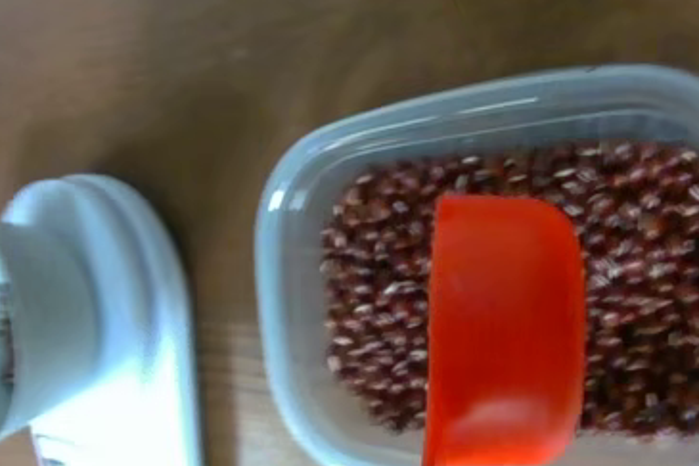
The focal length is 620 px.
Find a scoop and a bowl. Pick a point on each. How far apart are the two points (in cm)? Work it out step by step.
Scoop: at (508, 309), depth: about 12.2 cm
Bowl: at (31, 277), depth: about 29.4 cm
Gap across the image: about 20.7 cm
Depth gap = 29.4 - 12.2 = 17.2 cm
Total distance = sqrt(gap across the image^2 + depth gap^2) = sqrt(20.7^2 + 17.2^2) = 26.9 cm
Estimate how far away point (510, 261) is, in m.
0.125
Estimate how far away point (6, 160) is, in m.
0.440
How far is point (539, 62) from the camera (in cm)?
23.2
